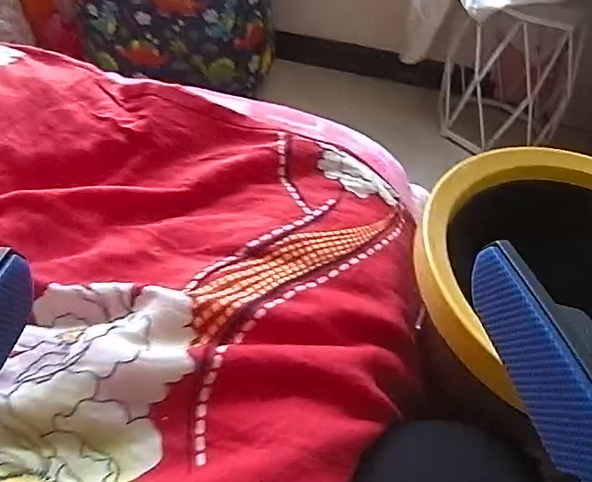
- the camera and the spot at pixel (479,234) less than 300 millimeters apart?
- no
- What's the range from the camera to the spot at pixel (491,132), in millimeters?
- about 1398 millimeters
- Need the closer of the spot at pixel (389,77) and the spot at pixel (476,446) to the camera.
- the spot at pixel (476,446)
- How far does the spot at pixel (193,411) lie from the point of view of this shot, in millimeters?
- about 247 millimeters
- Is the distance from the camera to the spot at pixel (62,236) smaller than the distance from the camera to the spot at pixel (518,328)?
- no
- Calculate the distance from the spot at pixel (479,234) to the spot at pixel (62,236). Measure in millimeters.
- about 314 millimeters
